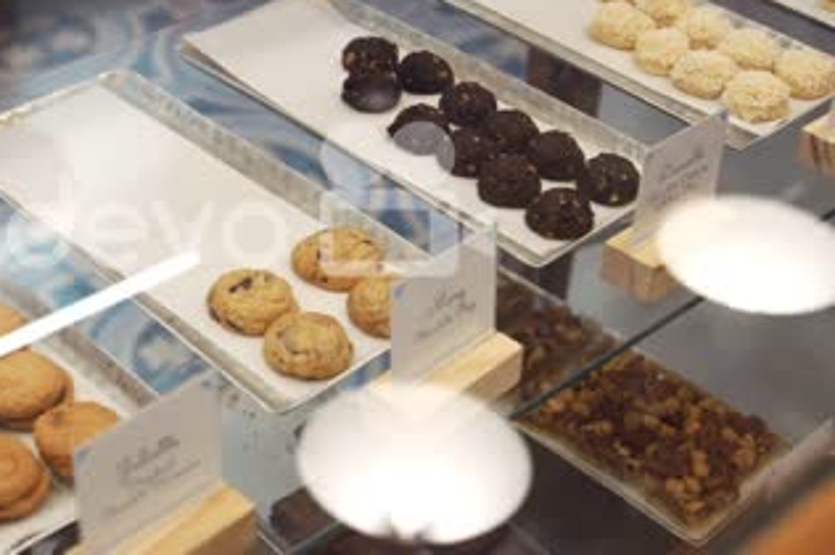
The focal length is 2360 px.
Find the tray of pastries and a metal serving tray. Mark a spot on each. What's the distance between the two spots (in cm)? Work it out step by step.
Tray of pastries: pixel (202, 204), depth ≈ 155.6 cm
Metal serving tray: pixel (141, 188), depth ≈ 156.1 cm
Gap across the image ≈ 4.2 cm
Depth gap = 156.1 - 155.6 = 0.5 cm
Total distance = sqrt(gap across the image^2 + depth gap^2) = sqrt(4.2^2 + 0.5^2) = 4.2 cm
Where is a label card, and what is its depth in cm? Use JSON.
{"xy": [445, 305], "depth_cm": 140.3}
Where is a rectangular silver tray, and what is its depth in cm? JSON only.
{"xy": [236, 162], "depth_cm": 159.6}
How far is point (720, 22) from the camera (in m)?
1.734
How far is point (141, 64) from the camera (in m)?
1.669
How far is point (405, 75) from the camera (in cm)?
165.7
